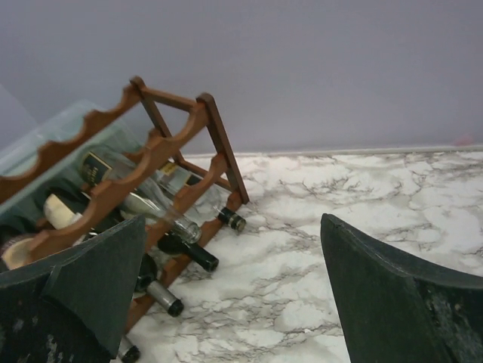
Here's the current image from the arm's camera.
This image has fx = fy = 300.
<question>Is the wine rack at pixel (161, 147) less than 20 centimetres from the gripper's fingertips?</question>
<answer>no</answer>
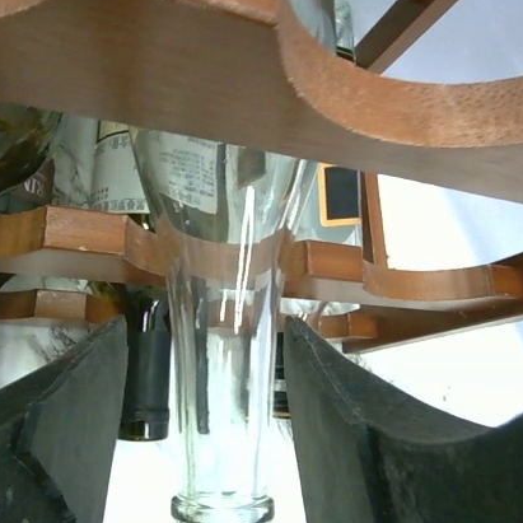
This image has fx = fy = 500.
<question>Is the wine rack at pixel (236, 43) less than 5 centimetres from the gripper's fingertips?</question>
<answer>no</answer>
